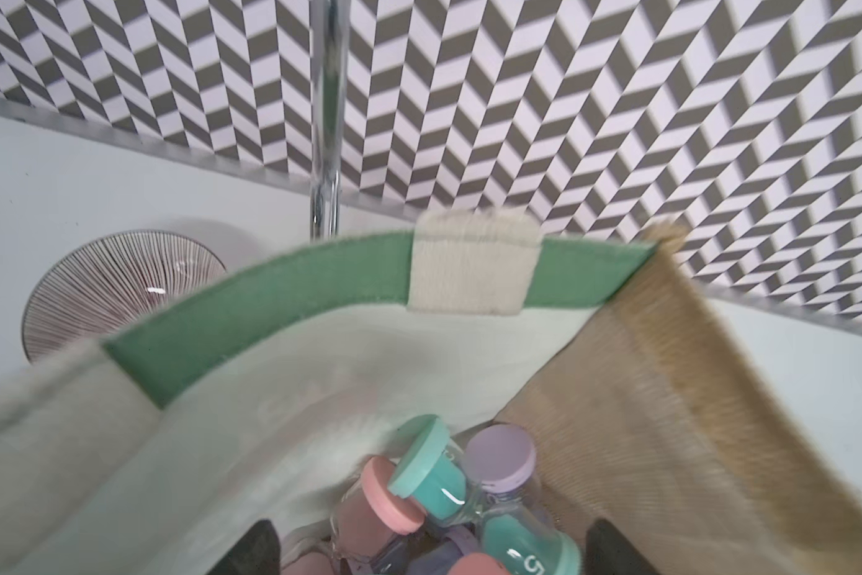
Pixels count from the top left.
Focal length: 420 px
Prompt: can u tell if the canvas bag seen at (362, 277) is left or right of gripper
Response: Left

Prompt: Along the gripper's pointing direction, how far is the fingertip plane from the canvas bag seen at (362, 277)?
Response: 2.2 in

